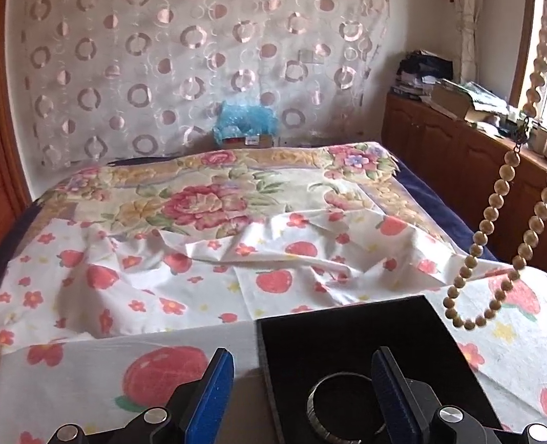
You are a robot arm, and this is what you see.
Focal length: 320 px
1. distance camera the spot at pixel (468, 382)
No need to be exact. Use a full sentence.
The camera is separated from the spot at pixel (468, 382) by 0.15 m.
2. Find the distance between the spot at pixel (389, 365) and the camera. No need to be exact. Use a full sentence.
The camera sees the spot at pixel (389, 365) at a depth of 0.09 m.
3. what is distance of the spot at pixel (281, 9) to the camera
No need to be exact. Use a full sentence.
The photo places the spot at pixel (281, 9) at a depth of 1.59 m.
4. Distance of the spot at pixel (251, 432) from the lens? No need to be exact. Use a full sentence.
The camera sees the spot at pixel (251, 432) at a depth of 0.18 m.
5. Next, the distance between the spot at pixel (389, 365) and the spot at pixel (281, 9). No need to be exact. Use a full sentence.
From the spot at pixel (389, 365) to the spot at pixel (281, 9) it is 2.01 m.
